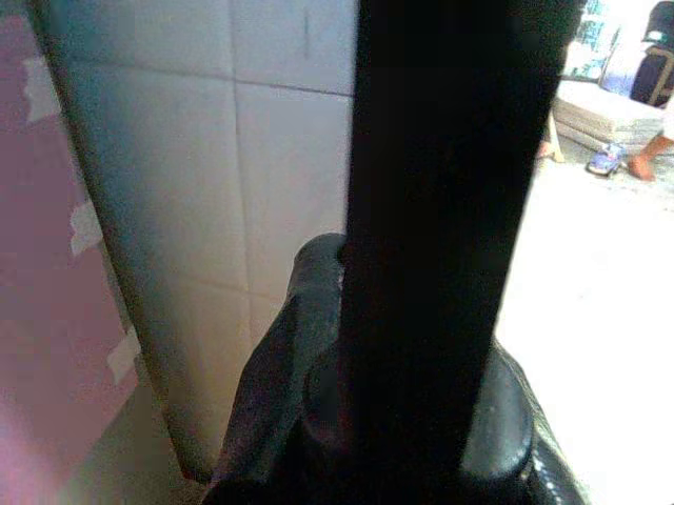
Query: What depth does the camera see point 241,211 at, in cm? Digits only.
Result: 41.7
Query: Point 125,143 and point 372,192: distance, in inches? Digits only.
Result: 16.6
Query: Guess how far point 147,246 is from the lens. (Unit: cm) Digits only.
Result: 47.6
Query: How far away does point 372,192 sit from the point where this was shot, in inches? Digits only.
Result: 2.1
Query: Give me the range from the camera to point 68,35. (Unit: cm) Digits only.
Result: 36.1
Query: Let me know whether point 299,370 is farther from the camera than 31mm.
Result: Yes.
